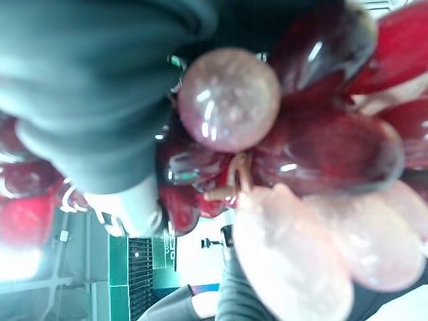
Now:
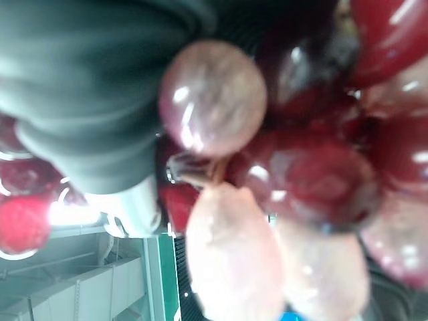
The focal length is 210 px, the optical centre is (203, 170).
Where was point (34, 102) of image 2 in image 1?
on the gripper
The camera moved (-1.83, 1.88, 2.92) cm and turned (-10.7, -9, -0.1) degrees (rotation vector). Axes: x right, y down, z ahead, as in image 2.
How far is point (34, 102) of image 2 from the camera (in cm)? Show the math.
In image 1: it moves with the camera, so can't triangulate
Estimated depth: about 5.1 cm
